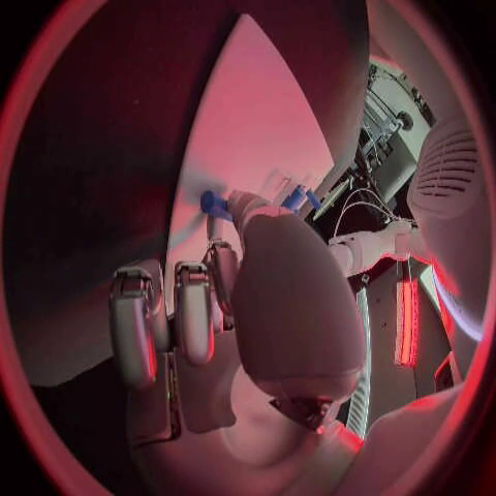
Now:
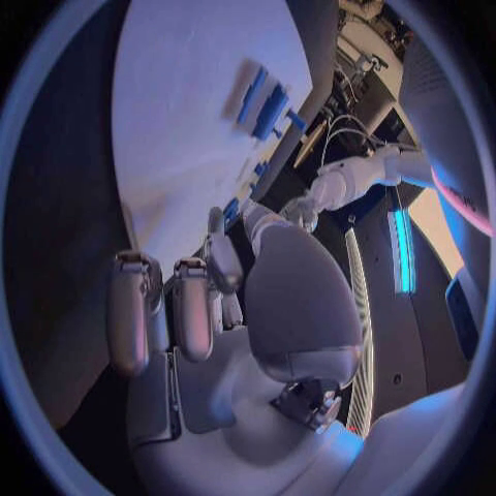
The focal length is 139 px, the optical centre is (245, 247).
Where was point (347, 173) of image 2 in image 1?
[356, 246]
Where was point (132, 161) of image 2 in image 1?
[180, 246]
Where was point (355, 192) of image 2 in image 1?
[362, 265]
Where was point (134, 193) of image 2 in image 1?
[177, 261]
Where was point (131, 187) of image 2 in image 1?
[176, 258]
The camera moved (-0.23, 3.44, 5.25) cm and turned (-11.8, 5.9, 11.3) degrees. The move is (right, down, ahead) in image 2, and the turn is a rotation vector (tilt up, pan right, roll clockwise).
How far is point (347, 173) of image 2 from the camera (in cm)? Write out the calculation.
In image 1: (356, 246)
Lens distortion: too large to triangulate
Depth by eye ≈ 31.9 cm
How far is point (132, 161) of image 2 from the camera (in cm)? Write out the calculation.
In image 1: (180, 246)
Lens distortion: too large to triangulate
Depth by eye ≈ 7.0 cm
